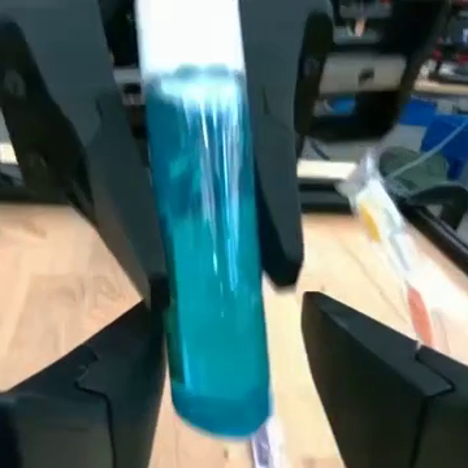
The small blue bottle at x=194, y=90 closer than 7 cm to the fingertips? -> Yep
